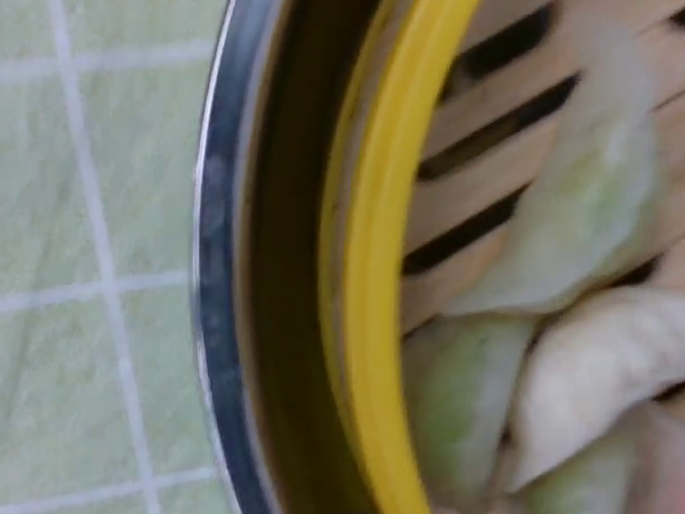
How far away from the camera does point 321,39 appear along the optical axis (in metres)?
0.176

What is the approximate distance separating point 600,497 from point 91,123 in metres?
0.140

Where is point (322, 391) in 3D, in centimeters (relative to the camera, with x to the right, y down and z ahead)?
(-0.4, 2.5, 19.3)

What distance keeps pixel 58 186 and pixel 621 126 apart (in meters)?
0.129

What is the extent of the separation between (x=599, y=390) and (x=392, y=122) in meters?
0.069

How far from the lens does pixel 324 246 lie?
186 millimetres

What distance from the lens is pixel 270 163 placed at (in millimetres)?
177

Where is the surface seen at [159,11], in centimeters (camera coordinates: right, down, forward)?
(-4.0, -5.4, 23.9)

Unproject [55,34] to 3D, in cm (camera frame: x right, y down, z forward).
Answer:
(-6.1, -4.8, 23.8)

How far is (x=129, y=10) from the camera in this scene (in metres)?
0.238

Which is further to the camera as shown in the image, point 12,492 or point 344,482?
point 12,492

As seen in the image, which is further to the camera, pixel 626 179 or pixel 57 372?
pixel 57 372

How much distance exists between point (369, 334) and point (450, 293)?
3.9cm

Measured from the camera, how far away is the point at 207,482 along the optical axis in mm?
261

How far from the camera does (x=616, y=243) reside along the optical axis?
7.53 inches

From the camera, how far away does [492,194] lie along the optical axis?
200mm

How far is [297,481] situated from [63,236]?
0.094 meters

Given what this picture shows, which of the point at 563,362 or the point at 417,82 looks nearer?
the point at 417,82

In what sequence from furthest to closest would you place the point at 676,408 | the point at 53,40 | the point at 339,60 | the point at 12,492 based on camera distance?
the point at 12,492 → the point at 53,40 → the point at 676,408 → the point at 339,60

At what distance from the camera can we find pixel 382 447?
17.1cm

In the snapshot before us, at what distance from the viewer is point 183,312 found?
25.3 centimetres

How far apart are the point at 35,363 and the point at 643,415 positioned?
0.469 feet

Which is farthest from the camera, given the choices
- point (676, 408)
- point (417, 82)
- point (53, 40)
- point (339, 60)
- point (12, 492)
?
point (12, 492)
